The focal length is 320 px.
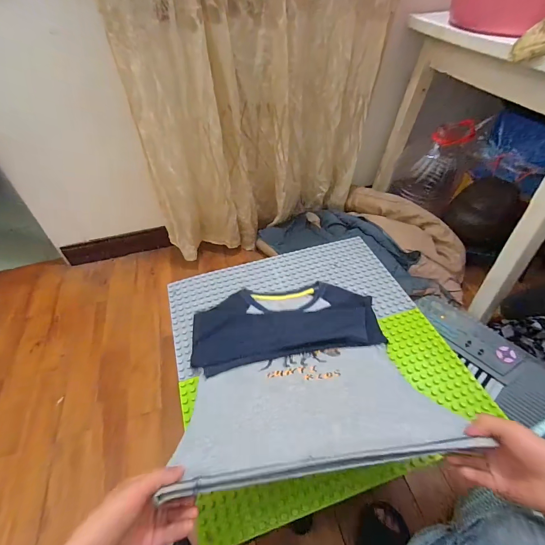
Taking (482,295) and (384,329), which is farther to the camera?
(482,295)

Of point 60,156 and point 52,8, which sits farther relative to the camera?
point 60,156

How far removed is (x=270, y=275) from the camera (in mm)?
745

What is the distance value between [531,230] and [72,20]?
5.038 feet

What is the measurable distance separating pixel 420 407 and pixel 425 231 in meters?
0.779

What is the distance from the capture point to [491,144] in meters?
1.094

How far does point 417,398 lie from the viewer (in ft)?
1.501

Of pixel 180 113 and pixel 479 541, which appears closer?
pixel 479 541

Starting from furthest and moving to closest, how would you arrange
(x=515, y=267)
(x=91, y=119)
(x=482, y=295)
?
(x=91, y=119) > (x=482, y=295) > (x=515, y=267)

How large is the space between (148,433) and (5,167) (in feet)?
3.189

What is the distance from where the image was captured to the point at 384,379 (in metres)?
0.500

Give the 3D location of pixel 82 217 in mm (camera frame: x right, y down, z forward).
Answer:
(-853, -246, 1418)

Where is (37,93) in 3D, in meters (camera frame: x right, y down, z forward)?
(-0.796, -0.605, 1.067)

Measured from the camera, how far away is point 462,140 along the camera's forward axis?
0.974m

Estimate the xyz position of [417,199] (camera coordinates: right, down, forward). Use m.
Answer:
(0.557, -0.280, 1.207)

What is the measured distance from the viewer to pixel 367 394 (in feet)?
1.539

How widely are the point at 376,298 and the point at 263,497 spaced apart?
434 millimetres

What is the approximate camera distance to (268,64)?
0.862 m

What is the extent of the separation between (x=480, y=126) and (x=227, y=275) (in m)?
1.050

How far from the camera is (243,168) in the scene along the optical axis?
1.005 meters

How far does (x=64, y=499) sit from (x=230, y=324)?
53.6 cm

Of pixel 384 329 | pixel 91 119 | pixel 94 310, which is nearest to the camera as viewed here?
pixel 384 329

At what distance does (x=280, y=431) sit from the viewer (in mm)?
405
